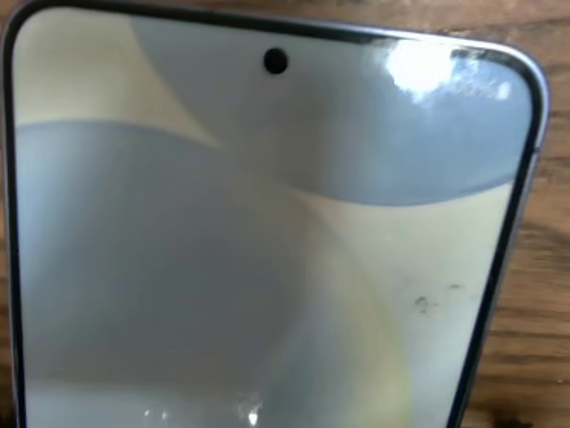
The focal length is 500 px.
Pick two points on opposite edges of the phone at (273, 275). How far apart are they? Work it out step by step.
Physical size ≈ 8.0 cm
Opposite edges: (9, 275), (500, 275)
Size in pixels = 500 - 9 = 491 px
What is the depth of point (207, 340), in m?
0.083
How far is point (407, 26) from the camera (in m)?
0.072
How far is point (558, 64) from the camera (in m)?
0.074
